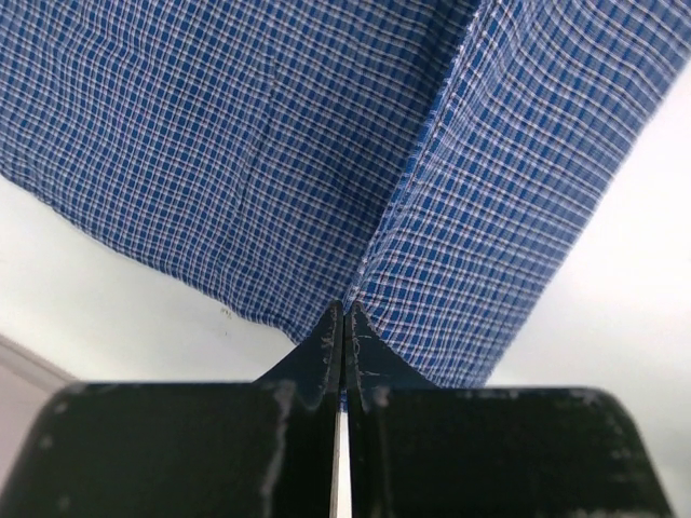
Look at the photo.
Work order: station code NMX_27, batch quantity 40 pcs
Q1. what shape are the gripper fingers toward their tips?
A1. They taper to a narrow point where they meet.

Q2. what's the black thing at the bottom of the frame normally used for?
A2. It's a gripper, used for grasping and moving objects.

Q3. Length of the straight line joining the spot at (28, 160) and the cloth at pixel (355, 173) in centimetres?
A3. 18.8cm.

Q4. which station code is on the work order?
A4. The station code is NMX_27.

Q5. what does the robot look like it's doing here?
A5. It seems to be handling or folding a piece of checkered fabric on a white surface.

